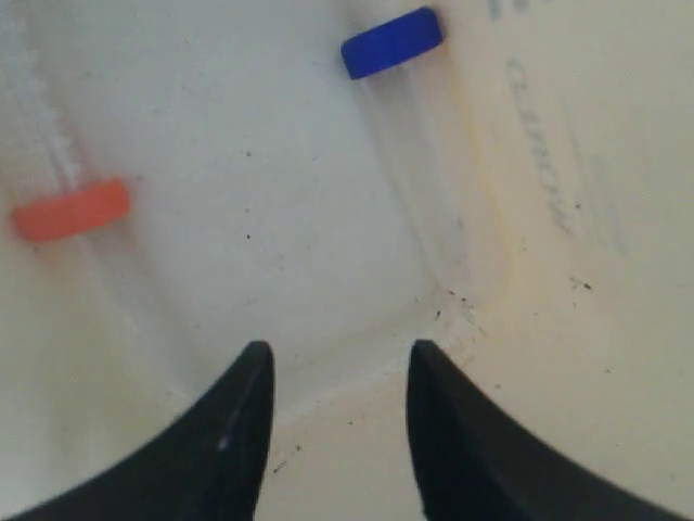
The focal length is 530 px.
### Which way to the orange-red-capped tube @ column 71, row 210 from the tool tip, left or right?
Left.

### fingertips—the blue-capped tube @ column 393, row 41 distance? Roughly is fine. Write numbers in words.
Eleven centimetres.

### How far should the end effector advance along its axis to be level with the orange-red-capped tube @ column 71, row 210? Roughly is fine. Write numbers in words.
Eight centimetres.

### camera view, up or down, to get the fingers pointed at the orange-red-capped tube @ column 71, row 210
Up.

